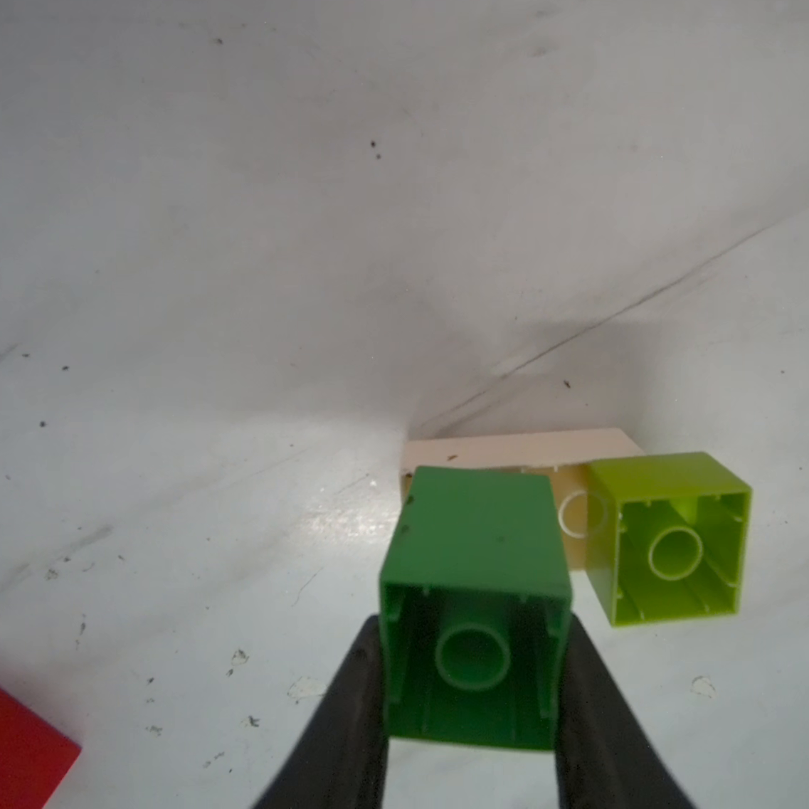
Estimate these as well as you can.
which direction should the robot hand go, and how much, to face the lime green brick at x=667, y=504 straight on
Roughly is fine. right: 0.04 meters, then up: 0.01 meters
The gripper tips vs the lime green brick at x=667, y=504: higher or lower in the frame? lower
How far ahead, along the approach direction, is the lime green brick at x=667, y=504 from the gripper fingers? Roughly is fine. 0.02 meters
